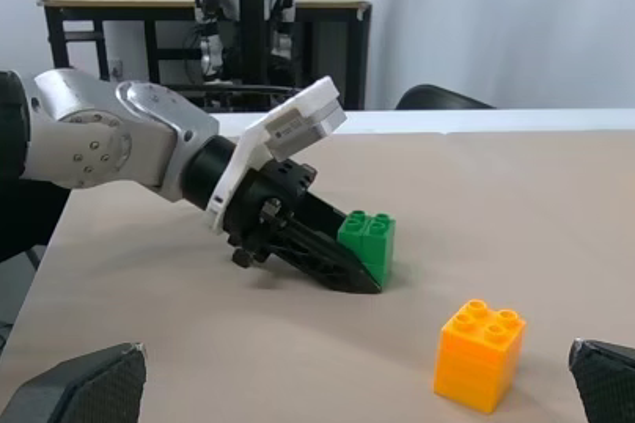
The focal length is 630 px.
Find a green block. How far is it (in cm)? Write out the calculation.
Position in the image: (368, 236)
Edge pixels: (351, 214), (392, 257)
Size in the image = √((392 − 351)² + (257 − 214)²) = 59 px
Actual size ≈ 3.7 cm
Distance = focal length × actual size ÷ size in the image = 630 × 3.7 ÷ 59 = 39.5 cm
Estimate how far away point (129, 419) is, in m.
0.089
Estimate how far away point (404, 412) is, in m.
0.290
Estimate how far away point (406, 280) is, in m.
0.401
